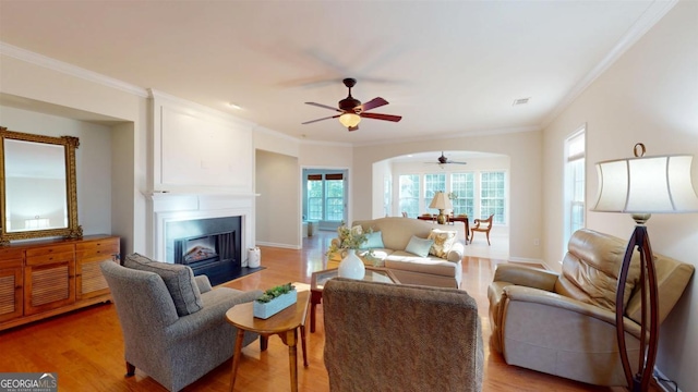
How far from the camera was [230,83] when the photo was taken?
3371mm

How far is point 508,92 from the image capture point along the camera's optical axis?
3.60 m

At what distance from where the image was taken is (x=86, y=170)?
3602 millimetres

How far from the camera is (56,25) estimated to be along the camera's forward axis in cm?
224

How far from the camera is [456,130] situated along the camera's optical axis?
5695 mm

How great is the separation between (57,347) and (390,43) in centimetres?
394

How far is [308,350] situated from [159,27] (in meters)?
2.97

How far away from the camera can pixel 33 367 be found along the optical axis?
2.17 m

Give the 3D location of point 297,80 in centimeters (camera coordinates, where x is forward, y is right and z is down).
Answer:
(322, -60, -134)

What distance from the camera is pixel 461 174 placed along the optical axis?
9188 mm

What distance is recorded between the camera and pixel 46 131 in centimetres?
326

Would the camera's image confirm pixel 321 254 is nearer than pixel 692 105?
No

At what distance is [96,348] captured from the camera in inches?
95.1

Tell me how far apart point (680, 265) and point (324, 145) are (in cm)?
614

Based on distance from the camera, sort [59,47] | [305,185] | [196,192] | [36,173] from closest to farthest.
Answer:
[59,47]
[36,173]
[196,192]
[305,185]

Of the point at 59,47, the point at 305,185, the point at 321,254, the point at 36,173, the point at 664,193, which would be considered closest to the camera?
the point at 664,193

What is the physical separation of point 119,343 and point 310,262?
10.5 feet

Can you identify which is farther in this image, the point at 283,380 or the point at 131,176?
the point at 131,176

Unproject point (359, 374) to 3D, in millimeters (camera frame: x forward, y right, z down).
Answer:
(1376, 51, 879)

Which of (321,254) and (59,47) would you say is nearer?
(59,47)

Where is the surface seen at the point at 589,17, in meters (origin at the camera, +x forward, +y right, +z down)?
(2.09, 1.80, -1.33)

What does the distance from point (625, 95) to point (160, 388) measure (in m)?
4.40

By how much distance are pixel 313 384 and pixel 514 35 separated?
10.4ft
